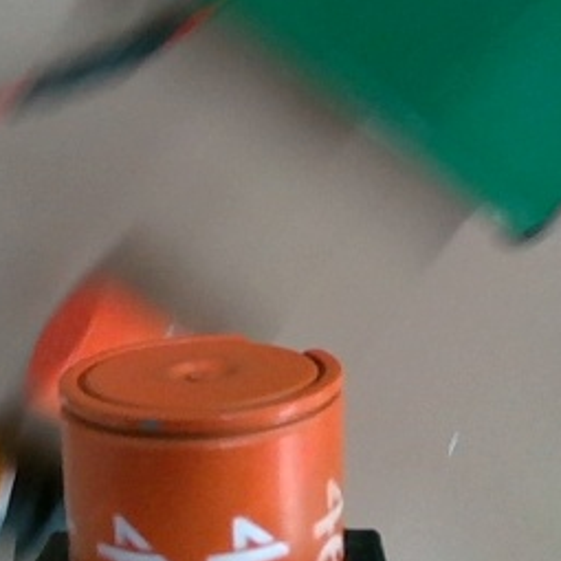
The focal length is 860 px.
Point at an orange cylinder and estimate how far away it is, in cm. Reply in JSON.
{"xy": [201, 441], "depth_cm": 11.4}
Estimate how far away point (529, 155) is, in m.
0.295
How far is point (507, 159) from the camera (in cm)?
29.4
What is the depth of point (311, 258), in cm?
36.6
